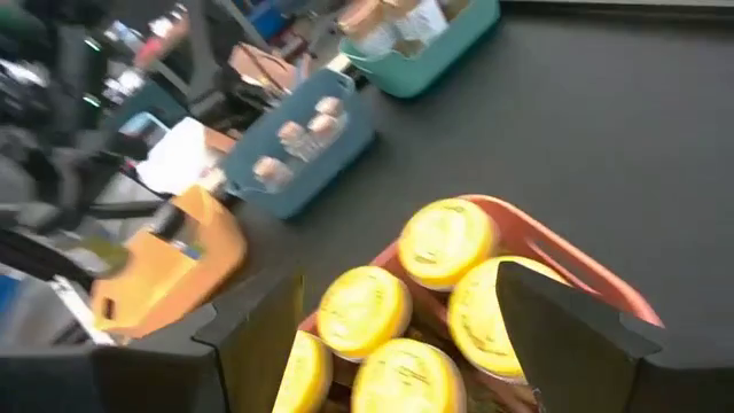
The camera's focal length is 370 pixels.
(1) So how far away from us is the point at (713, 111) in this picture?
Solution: about 0.263 metres
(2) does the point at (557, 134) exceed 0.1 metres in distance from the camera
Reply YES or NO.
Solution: YES
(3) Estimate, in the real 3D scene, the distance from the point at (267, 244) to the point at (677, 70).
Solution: about 0.457 metres
